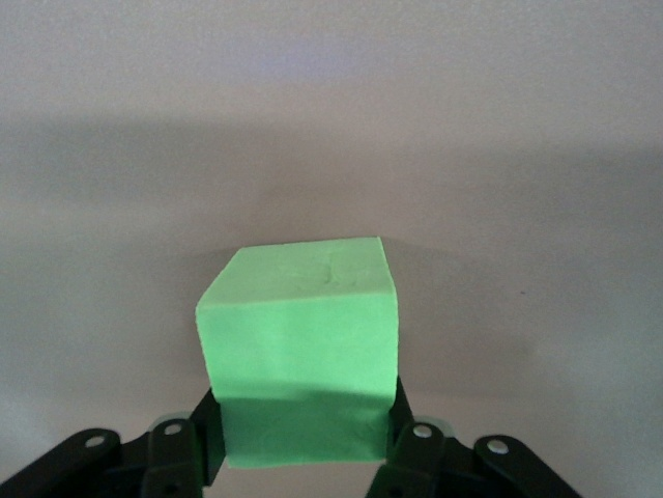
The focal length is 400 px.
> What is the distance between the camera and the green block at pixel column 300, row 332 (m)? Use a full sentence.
From the lens, the green block at pixel column 300, row 332 is about 0.114 meters away.
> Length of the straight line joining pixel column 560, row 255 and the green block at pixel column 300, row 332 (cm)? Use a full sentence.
As the crow flies, pixel column 560, row 255 to the green block at pixel column 300, row 332 is 11.6 centimeters.
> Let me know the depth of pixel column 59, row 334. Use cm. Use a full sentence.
Pixel column 59, row 334 lies at roughly 19.7 centimeters from the camera.
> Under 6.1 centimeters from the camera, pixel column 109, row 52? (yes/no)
no
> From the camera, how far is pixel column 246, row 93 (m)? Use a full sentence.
Pixel column 246, row 93 sits 0.143 meters from the camera.
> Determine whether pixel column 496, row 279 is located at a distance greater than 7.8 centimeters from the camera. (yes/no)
yes
